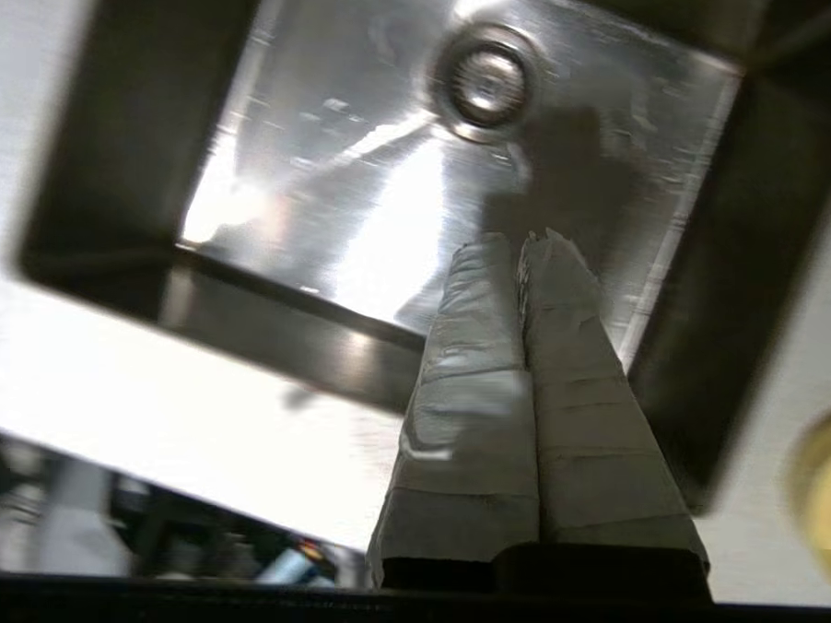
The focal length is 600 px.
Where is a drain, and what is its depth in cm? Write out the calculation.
Position in the image: (483, 87)
Edges: (475, 140), (494, 26)
Apparent size = √((494 − 475)² + (140 − 26)²) = 116 px
True size ≈ 11.6 cm
Distance from the camera = focal length × true size / apparent size = 600 × 11.6 / 116 = 60.0 cm
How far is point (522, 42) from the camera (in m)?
0.601
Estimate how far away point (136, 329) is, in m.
0.390
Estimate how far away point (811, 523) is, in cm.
41.7
